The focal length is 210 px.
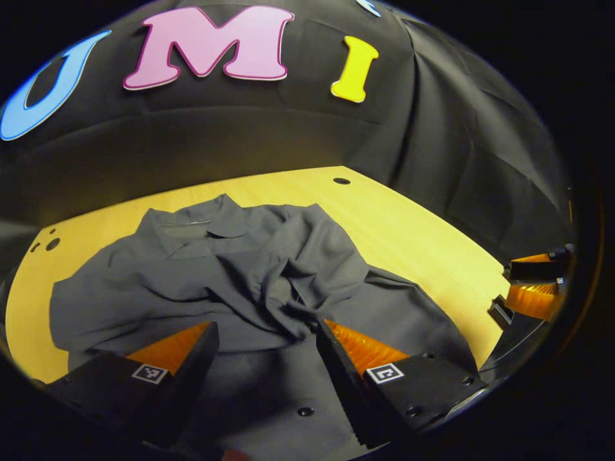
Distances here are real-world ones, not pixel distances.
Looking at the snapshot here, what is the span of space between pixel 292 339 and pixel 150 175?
49.8 centimetres

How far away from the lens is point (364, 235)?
1.233 ft

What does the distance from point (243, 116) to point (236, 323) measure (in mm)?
465

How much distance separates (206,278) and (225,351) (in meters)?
0.089

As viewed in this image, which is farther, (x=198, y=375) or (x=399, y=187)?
(x=399, y=187)

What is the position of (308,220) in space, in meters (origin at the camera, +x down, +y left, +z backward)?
(-0.018, -0.002, -0.329)

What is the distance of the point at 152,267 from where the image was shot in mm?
179

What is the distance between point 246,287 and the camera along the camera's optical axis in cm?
18.3

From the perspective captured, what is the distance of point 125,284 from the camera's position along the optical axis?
0.515 ft

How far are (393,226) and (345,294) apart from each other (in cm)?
25.0

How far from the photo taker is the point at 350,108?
52.0 cm

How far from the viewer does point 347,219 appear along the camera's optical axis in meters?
0.417

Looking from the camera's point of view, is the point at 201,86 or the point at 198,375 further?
the point at 201,86

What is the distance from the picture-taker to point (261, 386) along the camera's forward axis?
0.121 meters

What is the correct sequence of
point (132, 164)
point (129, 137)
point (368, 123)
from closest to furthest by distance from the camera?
point (129, 137)
point (132, 164)
point (368, 123)

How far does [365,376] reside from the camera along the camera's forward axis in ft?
0.216

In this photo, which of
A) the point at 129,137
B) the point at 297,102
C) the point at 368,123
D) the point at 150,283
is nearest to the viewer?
the point at 150,283

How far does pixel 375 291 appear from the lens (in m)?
0.254

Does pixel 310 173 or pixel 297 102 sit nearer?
pixel 297 102

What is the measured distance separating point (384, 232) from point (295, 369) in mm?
328

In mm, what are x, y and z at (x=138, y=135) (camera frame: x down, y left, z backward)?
(-240, 340, -279)

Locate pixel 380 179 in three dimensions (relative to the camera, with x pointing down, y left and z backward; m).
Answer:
(-0.225, -0.298, -0.759)

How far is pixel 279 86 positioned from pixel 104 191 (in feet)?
1.711
